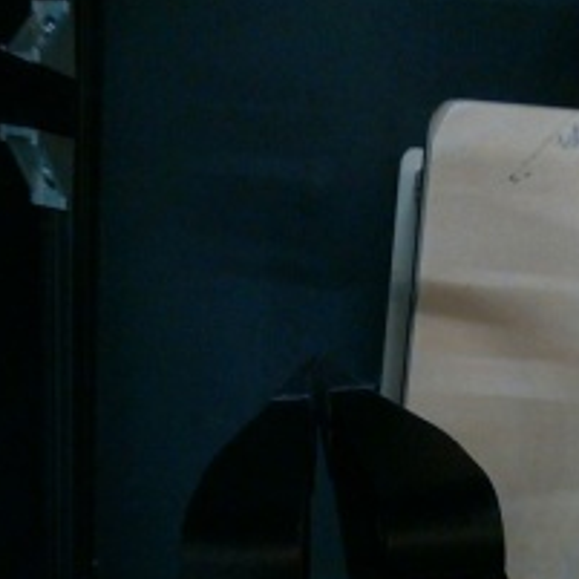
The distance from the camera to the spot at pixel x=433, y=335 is 135 millimeters.
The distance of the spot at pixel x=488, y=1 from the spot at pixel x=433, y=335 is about 173 millimeters.
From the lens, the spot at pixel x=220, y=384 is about 277 millimeters away.
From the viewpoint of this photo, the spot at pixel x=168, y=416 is 283 millimeters away.
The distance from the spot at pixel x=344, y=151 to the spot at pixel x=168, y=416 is 163 millimeters.
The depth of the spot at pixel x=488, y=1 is 238 millimeters.
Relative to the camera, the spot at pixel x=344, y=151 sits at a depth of 255 millimeters.
